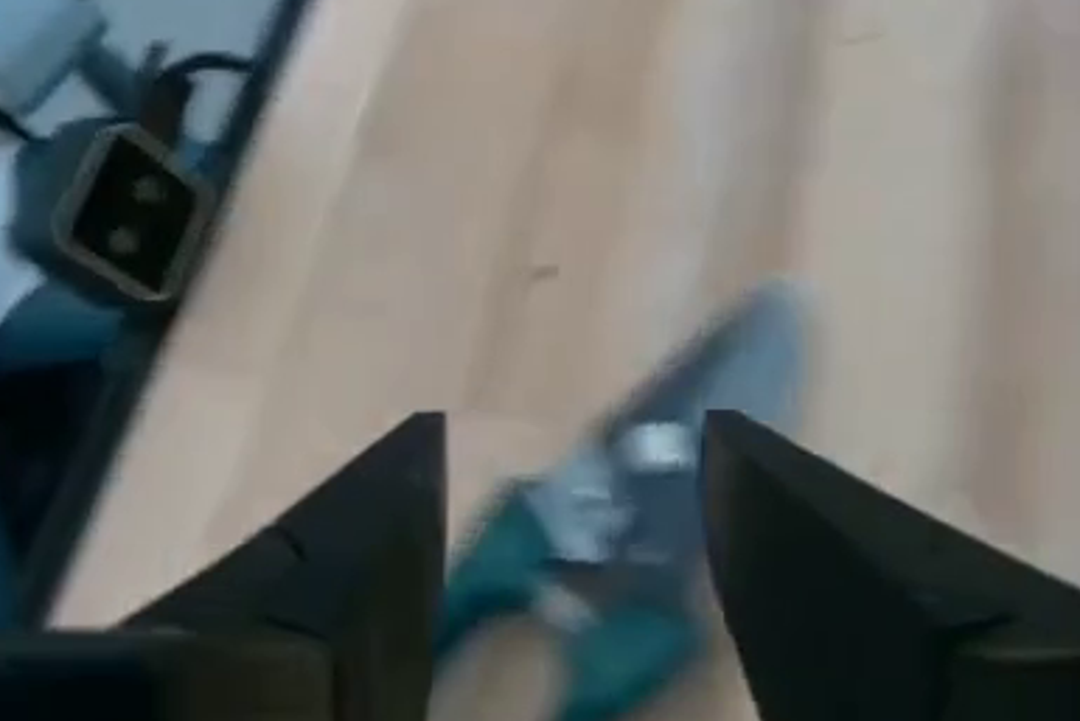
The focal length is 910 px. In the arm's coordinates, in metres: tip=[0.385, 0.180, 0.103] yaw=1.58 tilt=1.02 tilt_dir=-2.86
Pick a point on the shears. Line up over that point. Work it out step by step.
Shears: pixel (618, 526)
Going straight down, the gripper lands at: (729, 632)
Offset right in the image ≈ -0.017 m
Offset up in the image ≈ 0.018 m
Image right, in the arm's axes = (cos(yaw), sin(yaw)) = (cos(1.58), sin(1.58)) = (-0.009, 1.000)
Image up, in the arm's axes = (-sin(yaw), cos(yaw)) = (-1.000, -0.009)
Move = offset right × image right + offset up × image up = -0.017 × (-0.009, 1.000) + 0.018 × (-1.000, -0.009) = (-0.018, -0.017) m
Goal = tip + move = (0.385, 0.180) + (-0.018, -0.017) = (0.367, 0.163) m
Distance to move = √((-0.018)² + (-0.017)²) = 0.025 m
Lined up before the move (within 0.02 m)? 0.025 ≥ 0.02, so no
